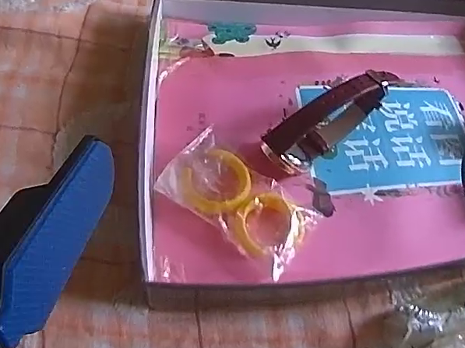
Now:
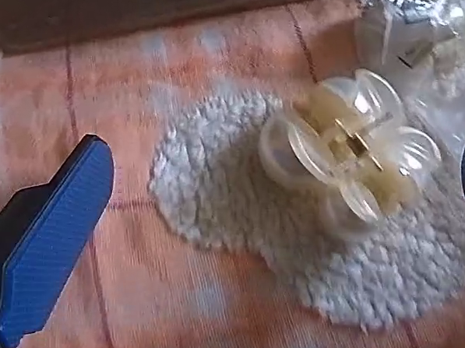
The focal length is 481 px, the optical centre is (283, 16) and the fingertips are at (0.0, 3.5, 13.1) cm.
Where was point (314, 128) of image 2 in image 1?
out of view
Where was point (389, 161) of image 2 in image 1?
out of view
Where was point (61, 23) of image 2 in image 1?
[192, 298]
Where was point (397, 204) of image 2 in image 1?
out of view
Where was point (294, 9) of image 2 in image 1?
[348, 302]
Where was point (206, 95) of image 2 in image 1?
out of view
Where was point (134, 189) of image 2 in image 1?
out of view
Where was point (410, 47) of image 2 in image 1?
[419, 344]
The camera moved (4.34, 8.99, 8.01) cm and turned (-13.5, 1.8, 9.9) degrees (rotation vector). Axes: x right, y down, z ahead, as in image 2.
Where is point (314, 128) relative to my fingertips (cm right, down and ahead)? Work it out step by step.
In image 1: out of view, so can't triangulate
Depth by eye ≈ 12.1 cm
Right of the camera = (x − centre x) × depth ÷ focal length = (314 − 283) × 12.1 ÷ 481 = 0.8 cm
Down from the camera = (y − centre y) × depth ÷ focal length = (128 − 16) × 12.1 ÷ 481 = 2.8 cm
Offset = (right, down, depth) − fingertips = (0.8, 2.8, 12.1) − (0.0, 3.5, 13.1) = (0.8, -0.7, -1.0) cm
If I closed now, would that point be between the fingertips? yes
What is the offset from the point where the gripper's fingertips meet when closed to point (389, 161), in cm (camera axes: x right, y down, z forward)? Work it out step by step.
In image 1: out of view, so can't triangulate
Depth by eye ≈ 11.7 cm
Right of the camera ≈ 2.7 cm
Down from the camera ≈ 3.7 cm
Offset = (right, down, depth) − fingertips = (2.7, 3.7, 11.7) − (0.0, 3.5, 13.1) = (2.7, 0.2, -1.4) cm
If I closed now, would that point be between the fingertips? maybe
